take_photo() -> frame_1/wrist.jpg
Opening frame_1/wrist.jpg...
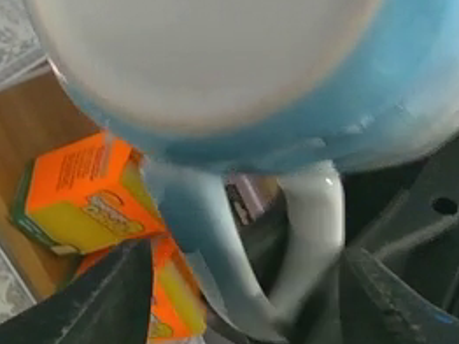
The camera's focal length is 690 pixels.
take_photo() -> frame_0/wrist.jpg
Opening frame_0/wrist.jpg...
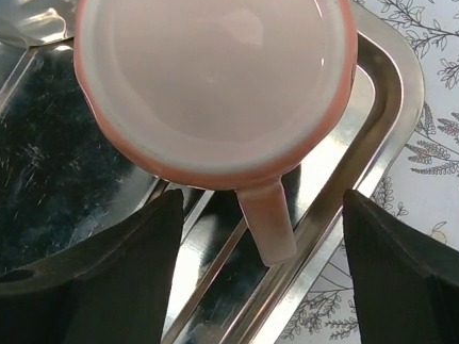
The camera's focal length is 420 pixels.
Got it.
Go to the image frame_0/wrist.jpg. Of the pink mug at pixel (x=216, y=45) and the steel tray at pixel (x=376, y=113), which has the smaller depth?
pink mug
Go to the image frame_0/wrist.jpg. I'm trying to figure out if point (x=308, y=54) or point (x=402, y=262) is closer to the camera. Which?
point (x=402, y=262)
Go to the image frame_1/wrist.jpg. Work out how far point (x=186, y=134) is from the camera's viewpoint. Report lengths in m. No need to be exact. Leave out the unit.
0.11
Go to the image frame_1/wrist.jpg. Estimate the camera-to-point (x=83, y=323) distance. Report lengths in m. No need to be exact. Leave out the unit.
0.10
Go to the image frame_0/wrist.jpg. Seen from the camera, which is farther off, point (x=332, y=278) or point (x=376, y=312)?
point (x=332, y=278)
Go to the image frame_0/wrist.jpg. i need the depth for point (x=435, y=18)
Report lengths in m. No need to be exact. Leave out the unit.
0.19
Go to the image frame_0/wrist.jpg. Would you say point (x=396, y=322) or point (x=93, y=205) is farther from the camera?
point (x=93, y=205)
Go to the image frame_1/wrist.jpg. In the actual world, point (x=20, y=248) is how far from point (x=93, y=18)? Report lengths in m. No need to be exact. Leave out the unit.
0.52
